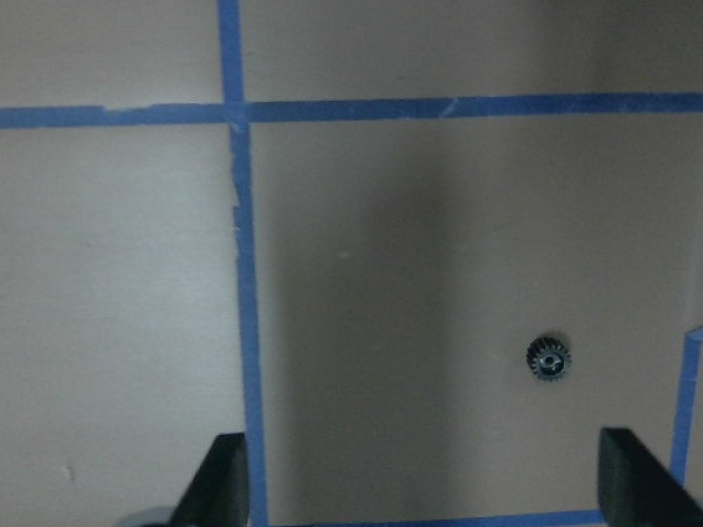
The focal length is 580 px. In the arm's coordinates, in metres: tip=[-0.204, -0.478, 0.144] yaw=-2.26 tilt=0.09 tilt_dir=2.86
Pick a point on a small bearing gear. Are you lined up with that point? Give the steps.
Small bearing gear: pixel (547, 354)
Going straight down, the gripper lands at: (390, 290)
Error right in the picture ≈ 0.084 m
Error up in the picture ≈ -0.038 m
Picture right, in the arm's axes = (cos(yaw), sin(yaw)) = (cos(-2.26), sin(-2.26)) = (-0.636, -0.772)
Picture up, in the arm's axes = (-sin(yaw), cos(yaw)) = (0.772, -0.636)
Move = error right × picture right + error up × picture up = 0.084 × (-0.636, -0.772) + (-0.038) × (0.772, -0.636) = (-0.083, -0.041) m
New position = tip + move = (-0.204, -0.478) + (-0.083, -0.041) = (-0.287, -0.519) m
Length of the move = √((-0.083)² + (-0.041)²) = 0.093 m
Lined up (within 0.02 m)? 0.093 ≥ 0.02, so no
